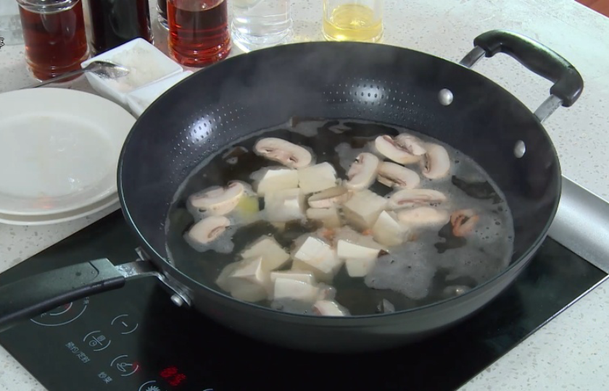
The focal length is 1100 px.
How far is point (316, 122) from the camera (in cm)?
88.7
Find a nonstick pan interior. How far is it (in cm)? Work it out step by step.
Pixel: (337, 97)
Opposite edges: (138, 122), (540, 126)
Apparent span = √((540 - 138)² + (126 - 122)²) = 402 px
Physical span ≈ 31.4 cm
Depth = focal length × physical span / apparent span = 1100 × 31.4 / 402 = 85.9 cm
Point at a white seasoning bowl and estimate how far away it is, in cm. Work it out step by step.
Pixel: (137, 66)
Opposite edges: (89, 82), (168, 57)
Apparent span = √((168 - 89)² + (82 - 57)²) = 83 px
Physical span ≈ 6.8 cm
Depth = focal length × physical span / apparent span = 1100 × 6.8 / 83 = 90.1 cm
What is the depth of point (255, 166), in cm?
84.6
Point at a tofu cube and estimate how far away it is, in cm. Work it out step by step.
Pixel: (246, 280)
Opposite edges: (220, 275), (270, 284)
Apparent span = √((270 - 220)² + (284 - 275)²) = 51 px
Physical span ≈ 3.5 cm
Depth = focal length × physical span / apparent span = 1100 × 3.5 / 51 = 75.5 cm
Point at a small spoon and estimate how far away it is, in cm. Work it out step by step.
Pixel: (91, 67)
Opposite edges: (25, 87), (127, 69)
Apparent span = √((127 - 25)² + (87 - 69)²) = 104 px
Physical span ≈ 8.5 cm
Depth = focal length × physical span / apparent span = 1100 × 8.5 / 104 = 89.9 cm
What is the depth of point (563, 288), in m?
0.756
